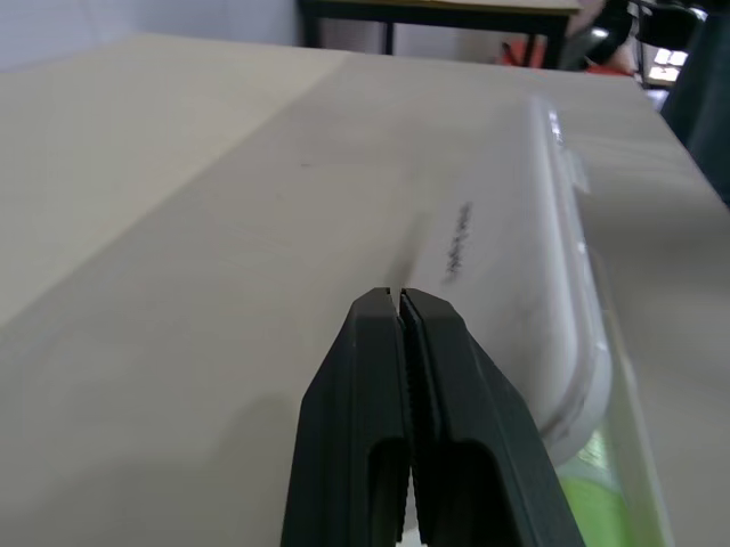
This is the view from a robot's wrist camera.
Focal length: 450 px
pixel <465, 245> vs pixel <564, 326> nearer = pixel <564, 326>
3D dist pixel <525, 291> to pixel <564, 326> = 1.9 cm
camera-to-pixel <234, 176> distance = 34.9 cm
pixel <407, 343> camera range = 7.9 cm
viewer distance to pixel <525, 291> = 10.8 cm
